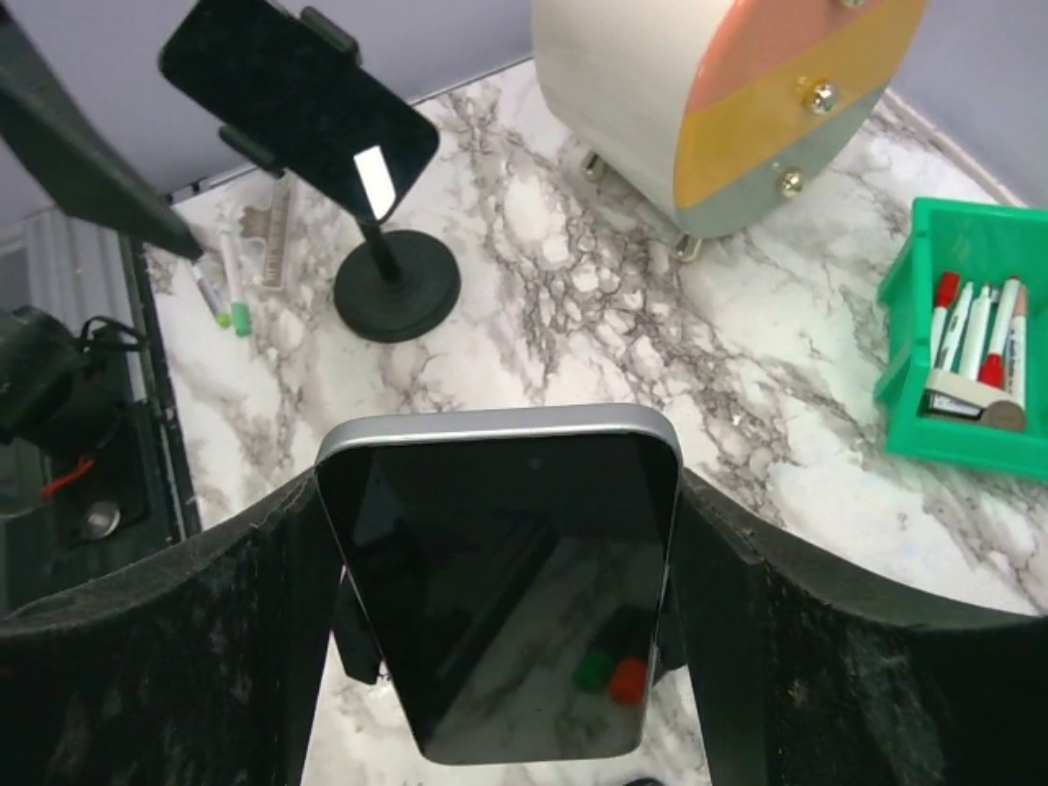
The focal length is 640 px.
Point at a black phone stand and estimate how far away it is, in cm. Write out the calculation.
Pixel: (398, 282)
Opposite edges: (337, 276), (458, 296)
Size in the image = √((458 - 337)² + (296 - 276)²) = 123 px
Actual size ≈ 10.9 cm
Depth = focal length × actual size / size in the image = 640 × 10.9 / 123 = 56.7 cm
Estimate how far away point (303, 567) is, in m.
0.12
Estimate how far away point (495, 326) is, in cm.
53.7
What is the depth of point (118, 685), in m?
0.07
